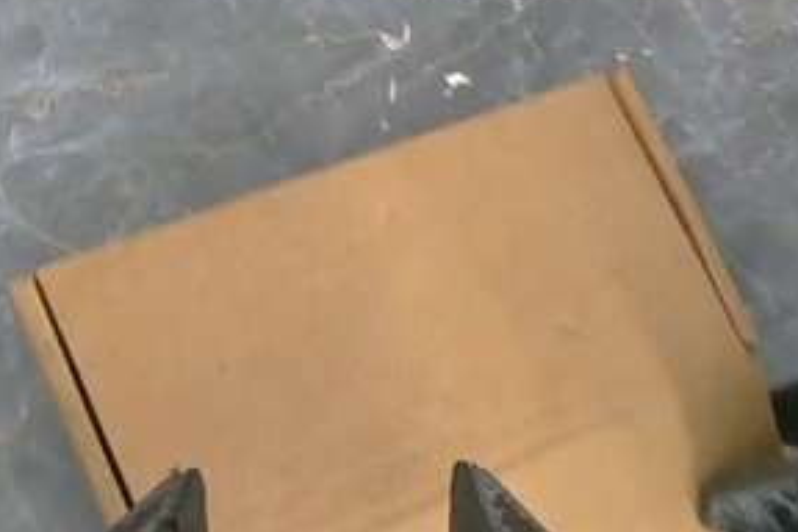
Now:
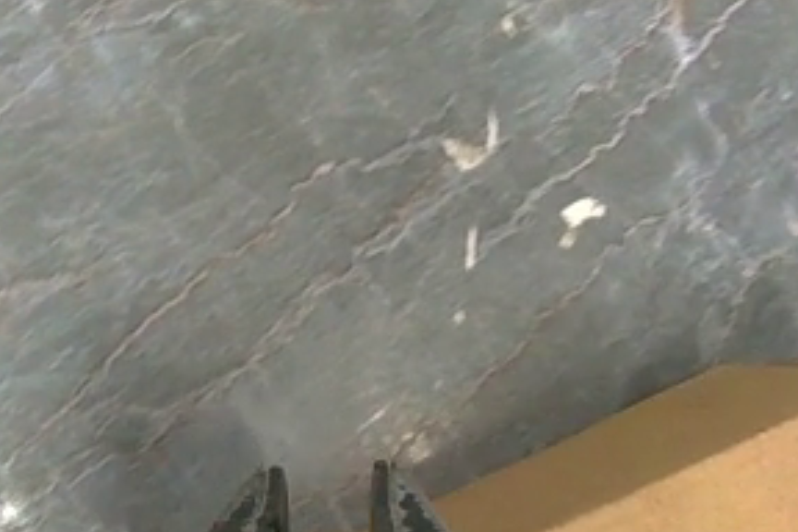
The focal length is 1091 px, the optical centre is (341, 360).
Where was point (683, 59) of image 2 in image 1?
[516, 8]
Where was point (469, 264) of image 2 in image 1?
[391, 98]
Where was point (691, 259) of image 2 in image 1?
hidden
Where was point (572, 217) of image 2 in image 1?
[451, 81]
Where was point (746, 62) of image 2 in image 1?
[553, 14]
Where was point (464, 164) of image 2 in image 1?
[390, 46]
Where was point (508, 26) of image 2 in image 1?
out of view
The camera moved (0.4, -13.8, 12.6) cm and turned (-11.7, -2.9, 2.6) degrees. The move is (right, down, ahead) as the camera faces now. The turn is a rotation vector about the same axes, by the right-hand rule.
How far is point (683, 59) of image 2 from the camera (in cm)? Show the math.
Same point in image 1: (516, 8)
Lens distortion: small
Without the rotation = (516, 8) rotated by (11.7, 2.9, -2.6) degrees = (570, -274)
Parallax in y = -274 - 59 = -333 px
Pixels from centre = -274 - 360 = -634 px
Depth = (focal length * move down - pixels from centre * move ahead) / parallax = (1091 * (-13.8) - (-634) * 12.6) / (-333) = (-15055.8 - (-7988.4)) / (-333) = -7067.4 / (-333) = 21.2 cm
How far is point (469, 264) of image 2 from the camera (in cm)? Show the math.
Same point in image 1: (391, 98)
Lens distortion: small
Without the rotation = (391, 98) rotated by (11.7, 2.9, -2.6) degrees = (434, -158)
Parallax in y = -158 - 264 = -422 px
Pixels from centre = -158 - 360 = -518 px
Depth = (focal length * move down - pixels from centre * move ahead) / parallax = (1091 * (-13.8) - (-518) * 12.6) / (-422) = (-15055.8 - (-6526.8)) / (-422) = -8529 / (-422) = 20.2 cm
